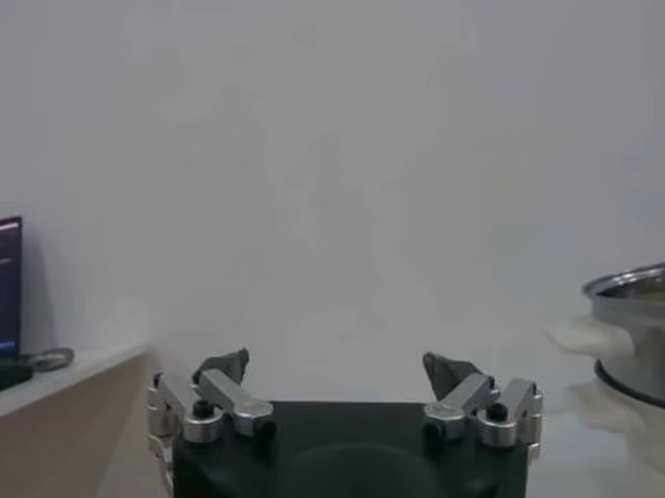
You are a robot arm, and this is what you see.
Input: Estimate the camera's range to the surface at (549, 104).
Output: The surface at (549, 104) sits about 67.5 cm away.
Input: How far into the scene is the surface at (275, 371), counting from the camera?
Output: Maybe 72.7 cm.
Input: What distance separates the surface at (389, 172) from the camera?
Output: 70.6 cm, roughly.
